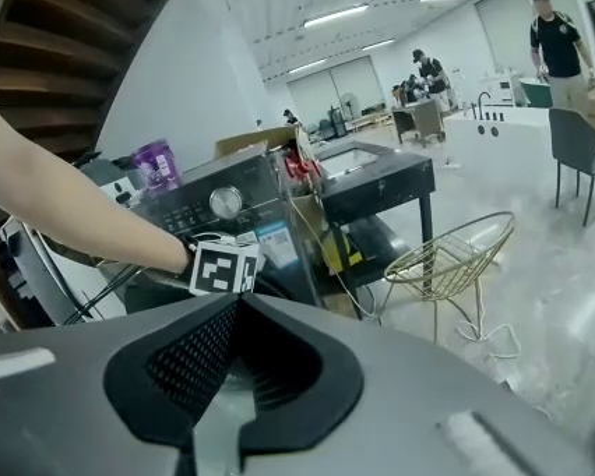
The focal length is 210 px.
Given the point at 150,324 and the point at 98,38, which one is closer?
the point at 150,324

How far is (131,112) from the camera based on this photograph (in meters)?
1.266

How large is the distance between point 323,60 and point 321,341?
5914 millimetres

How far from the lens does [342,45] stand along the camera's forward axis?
396.8cm

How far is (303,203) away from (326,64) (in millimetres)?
5315

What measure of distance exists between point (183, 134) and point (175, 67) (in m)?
0.607

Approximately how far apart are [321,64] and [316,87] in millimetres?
602

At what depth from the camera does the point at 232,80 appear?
137.6 centimetres

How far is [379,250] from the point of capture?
4.082 feet

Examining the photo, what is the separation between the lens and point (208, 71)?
128.6cm

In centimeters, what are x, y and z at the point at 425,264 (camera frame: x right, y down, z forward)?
(67.0, 15.6, 110.5)

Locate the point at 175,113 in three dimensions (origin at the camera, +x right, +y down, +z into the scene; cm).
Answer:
(-101.5, -104.8, 138.4)

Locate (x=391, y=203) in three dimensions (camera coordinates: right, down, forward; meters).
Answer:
(0.396, -0.132, 0.879)

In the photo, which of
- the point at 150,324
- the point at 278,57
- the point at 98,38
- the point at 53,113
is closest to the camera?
the point at 150,324

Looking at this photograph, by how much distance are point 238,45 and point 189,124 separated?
1.098 meters

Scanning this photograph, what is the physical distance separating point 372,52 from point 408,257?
600.2 cm

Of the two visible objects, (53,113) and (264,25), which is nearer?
(53,113)

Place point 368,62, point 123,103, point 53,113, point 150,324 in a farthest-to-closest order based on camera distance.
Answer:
1. point 368,62
2. point 123,103
3. point 53,113
4. point 150,324

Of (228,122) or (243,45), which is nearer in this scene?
(228,122)

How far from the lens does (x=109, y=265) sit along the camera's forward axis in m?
0.458

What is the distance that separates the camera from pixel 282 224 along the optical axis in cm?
44.1

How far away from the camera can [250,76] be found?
1733 millimetres

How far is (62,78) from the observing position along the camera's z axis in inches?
23.40
